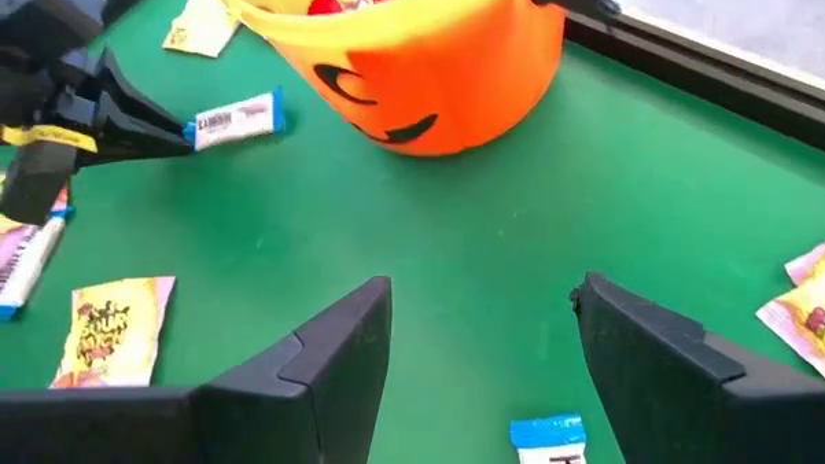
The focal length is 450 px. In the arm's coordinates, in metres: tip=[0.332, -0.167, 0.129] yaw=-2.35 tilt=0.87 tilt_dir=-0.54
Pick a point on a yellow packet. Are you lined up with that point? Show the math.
Yellow packet: at (111, 346)
Spot straight below the gripper: (538, 370)
Gap right in the image ~ -0.266 m
Gap up in the image ~ 0.020 m
Image right, in the arm's axes = (cos(yaw), sin(yaw)) = (cos(-2.35), sin(-2.35)) = (-0.703, -0.711)
Image up, in the arm's axes = (-sin(yaw), cos(yaw)) = (0.711, -0.703)
Move = gap right * image right + gap up * image up = -0.266 * (-0.703, -0.711) + 0.020 * (0.711, -0.703) = (0.201, 0.175) m
Target = tip + move = (0.332, -0.167) + (0.201, 0.175) = (0.533, 0.008) m
Length of the move = sqrt(0.201**2 + 0.175**2) = 0.267 m
Lined up (within 0.02 m)? 0.267 >= 0.02, so no
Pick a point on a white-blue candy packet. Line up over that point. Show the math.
White-blue candy packet: at (547, 438)
Spot straight below the gripper: (538, 370)
Gap right in the image ~ 0.003 m
Gap up in the image ~ -0.031 m
Image right, in the arm's axes = (cos(yaw), sin(yaw)) = (cos(-2.35), sin(-2.35)) = (-0.703, -0.711)
Image up, in the arm's axes = (-sin(yaw), cos(yaw)) = (0.711, -0.703)
Move = gap right * image right + gap up * image up = 0.003 * (-0.703, -0.711) + (-0.031) * (0.711, -0.703) = (-0.024, 0.020) m
Target = tip + move = (0.332, -0.167) + (-0.024, 0.020) = (0.308, -0.147) m
Length of the move = sqrt((-0.024)**2 + 0.020**2) = 0.031 m
Lined up already (within 0.02 m)? 0.031 >= 0.02, so no
